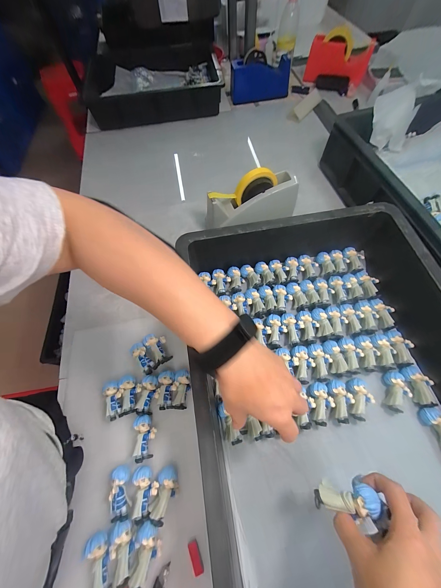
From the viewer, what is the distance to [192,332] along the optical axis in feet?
0.612

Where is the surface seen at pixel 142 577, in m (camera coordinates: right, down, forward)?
(-0.097, 0.354, 0.272)

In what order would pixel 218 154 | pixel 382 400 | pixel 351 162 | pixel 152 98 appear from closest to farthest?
pixel 382 400 → pixel 351 162 → pixel 152 98 → pixel 218 154

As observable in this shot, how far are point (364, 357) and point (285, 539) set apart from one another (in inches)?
11.36

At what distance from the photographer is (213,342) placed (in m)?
0.182

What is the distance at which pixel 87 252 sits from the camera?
0.195m

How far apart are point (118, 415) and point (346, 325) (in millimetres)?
441

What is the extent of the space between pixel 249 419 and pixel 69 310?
42.6cm

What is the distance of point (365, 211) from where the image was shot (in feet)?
1.306

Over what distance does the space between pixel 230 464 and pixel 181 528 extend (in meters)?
0.106

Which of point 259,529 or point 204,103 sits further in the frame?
point 204,103

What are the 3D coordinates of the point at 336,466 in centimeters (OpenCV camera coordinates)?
(18.0, 26.6, 33.7)

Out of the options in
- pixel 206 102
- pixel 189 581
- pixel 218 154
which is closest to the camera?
pixel 189 581

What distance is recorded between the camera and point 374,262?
462 millimetres

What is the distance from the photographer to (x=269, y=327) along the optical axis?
0.413m

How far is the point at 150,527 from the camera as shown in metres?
0.301

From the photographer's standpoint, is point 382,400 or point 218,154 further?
point 218,154

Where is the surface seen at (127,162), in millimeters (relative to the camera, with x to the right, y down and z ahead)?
(-361, -512, 848)

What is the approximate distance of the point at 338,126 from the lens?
52.5cm

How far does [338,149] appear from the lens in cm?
55.6

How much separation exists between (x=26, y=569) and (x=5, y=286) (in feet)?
0.738

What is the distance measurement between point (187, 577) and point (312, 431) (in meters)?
0.256

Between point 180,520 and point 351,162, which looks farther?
point 351,162
